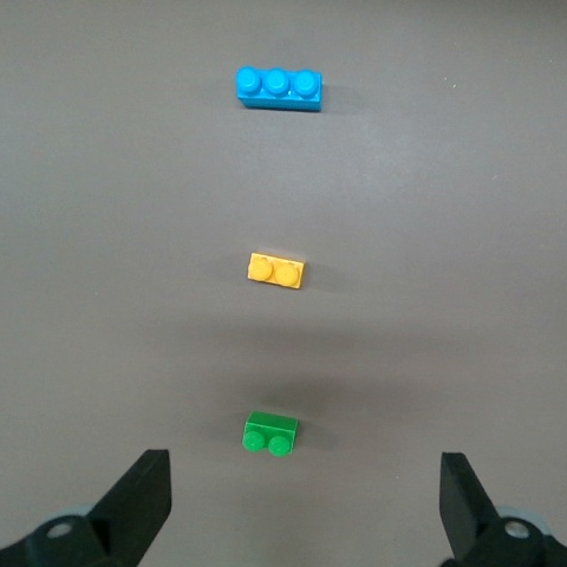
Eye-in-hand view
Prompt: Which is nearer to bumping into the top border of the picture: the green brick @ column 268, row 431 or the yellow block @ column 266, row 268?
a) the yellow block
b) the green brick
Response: a

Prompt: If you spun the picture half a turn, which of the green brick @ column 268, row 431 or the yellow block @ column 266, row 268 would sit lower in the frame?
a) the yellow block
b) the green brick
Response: a

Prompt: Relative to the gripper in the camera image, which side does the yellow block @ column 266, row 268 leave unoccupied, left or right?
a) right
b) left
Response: a

